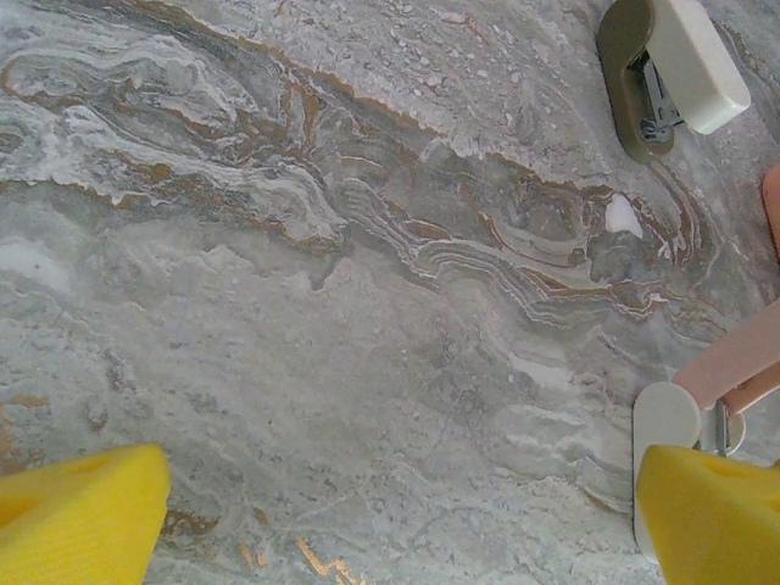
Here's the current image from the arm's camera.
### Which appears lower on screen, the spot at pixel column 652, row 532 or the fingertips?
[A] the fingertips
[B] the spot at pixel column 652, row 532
[B]

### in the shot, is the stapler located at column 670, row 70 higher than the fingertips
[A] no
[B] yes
[B]

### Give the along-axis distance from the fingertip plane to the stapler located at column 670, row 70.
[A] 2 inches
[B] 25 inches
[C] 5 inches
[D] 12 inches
[C]

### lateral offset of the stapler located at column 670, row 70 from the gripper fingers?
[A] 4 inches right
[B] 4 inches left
[A]

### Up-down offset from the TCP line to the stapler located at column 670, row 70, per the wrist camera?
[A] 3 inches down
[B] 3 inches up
[B]

